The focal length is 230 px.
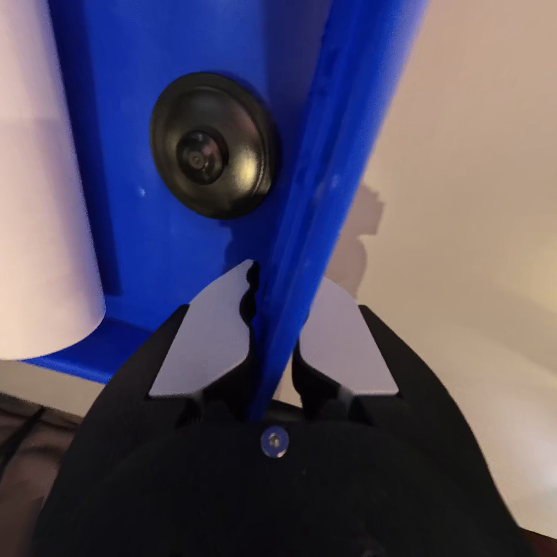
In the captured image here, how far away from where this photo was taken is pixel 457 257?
146 mm

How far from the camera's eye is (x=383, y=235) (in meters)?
0.146

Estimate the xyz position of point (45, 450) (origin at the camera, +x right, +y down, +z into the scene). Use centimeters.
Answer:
(-36.2, 26.8, 36.3)

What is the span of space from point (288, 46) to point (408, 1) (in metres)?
0.085

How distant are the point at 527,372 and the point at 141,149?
320 mm

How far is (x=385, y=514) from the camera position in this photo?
0.041 metres

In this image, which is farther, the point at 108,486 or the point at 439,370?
the point at 439,370

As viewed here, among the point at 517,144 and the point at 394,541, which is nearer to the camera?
the point at 394,541

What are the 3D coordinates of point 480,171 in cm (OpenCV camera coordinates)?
(10.5, -5.5, 12.1)

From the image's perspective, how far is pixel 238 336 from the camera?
8.1 centimetres

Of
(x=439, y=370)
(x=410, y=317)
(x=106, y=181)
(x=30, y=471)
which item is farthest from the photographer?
(x=30, y=471)

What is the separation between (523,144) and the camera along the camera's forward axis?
0.371 ft

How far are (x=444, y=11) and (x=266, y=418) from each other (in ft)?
0.996

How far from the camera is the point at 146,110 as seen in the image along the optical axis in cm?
12.5

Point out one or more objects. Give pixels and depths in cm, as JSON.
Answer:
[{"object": "dark strip", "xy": [29, 426], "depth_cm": 38.1}, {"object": "round black lid-like disc", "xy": [214, 144], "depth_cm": 10.8}]

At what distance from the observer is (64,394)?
317 millimetres

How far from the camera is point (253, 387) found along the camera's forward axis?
97 mm

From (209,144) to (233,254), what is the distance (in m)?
0.068
